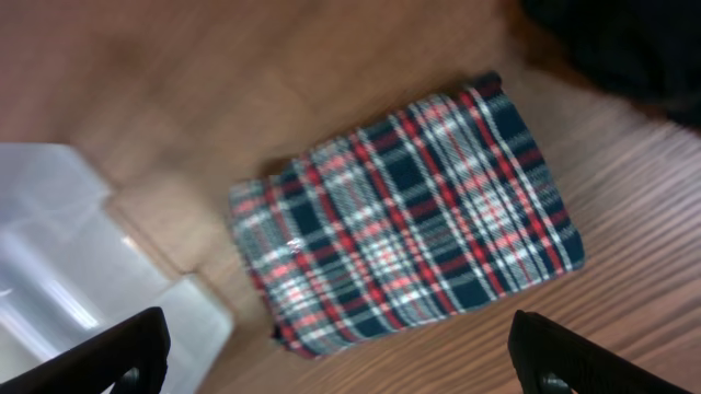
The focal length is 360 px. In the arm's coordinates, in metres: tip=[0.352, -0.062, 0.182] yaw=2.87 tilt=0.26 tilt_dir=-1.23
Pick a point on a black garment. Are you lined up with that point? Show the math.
Black garment: at (631, 38)
Going straight down, the gripper lands at: (381, 202)
Gap right in the image ≈ 0.144 m
Gap up in the image ≈ 0.101 m
Image right, in the arm's axes = (cos(yaw), sin(yaw)) = (cos(2.87), sin(2.87)) = (-0.963, 0.268)
Image up, in the arm's axes = (-sin(yaw), cos(yaw)) = (-0.268, -0.963)
Move = gap right · image right + gap up · image up = 0.144 · (-0.963, 0.268) + 0.101 · (-0.268, -0.963) = (-0.166, -0.059) m
Target = tip + move = (0.352, -0.062) + (-0.166, -0.059) = (0.186, -0.121) m
Distance to move = √((-0.166)² + (-0.059)²) = 0.176 m
Lined up (within 0.02 m)? 0.176 ≥ 0.02, so no
